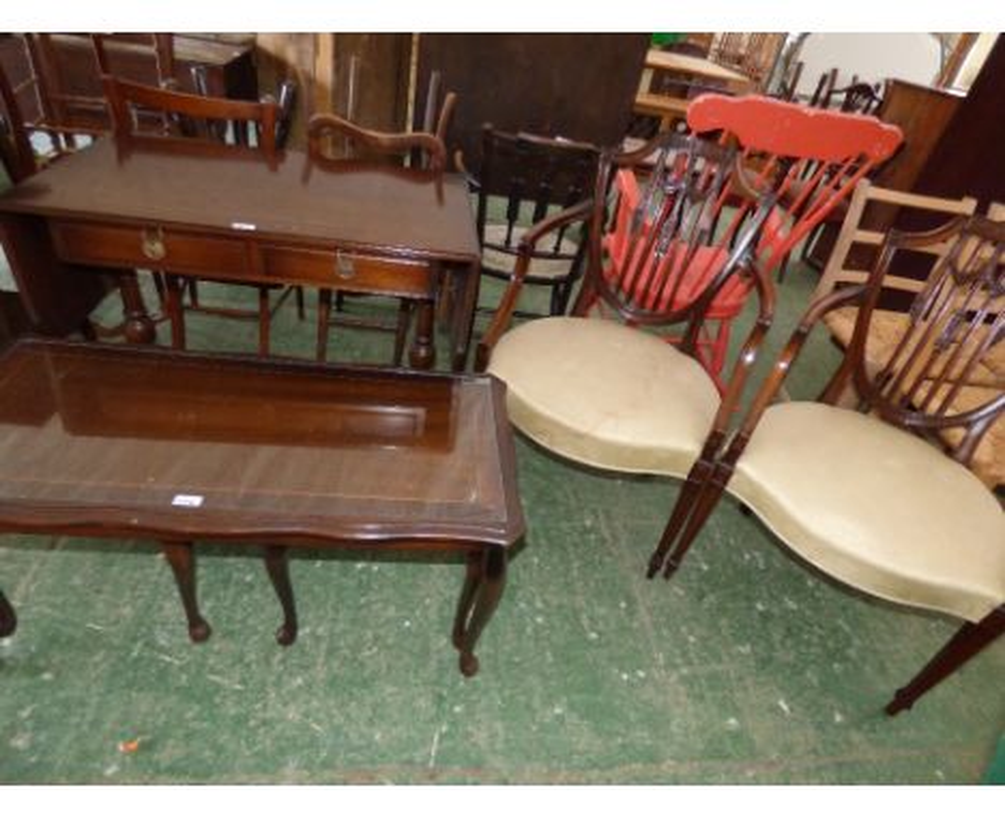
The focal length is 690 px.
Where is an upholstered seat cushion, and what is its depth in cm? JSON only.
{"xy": [606, 393], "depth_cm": 145.0}
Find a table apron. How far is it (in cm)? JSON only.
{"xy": [239, 258], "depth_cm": 144.3}
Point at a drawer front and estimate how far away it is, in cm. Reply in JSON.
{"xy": [149, 250], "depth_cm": 141.2}
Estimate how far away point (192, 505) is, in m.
1.05
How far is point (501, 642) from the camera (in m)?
1.46
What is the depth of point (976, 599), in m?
1.20
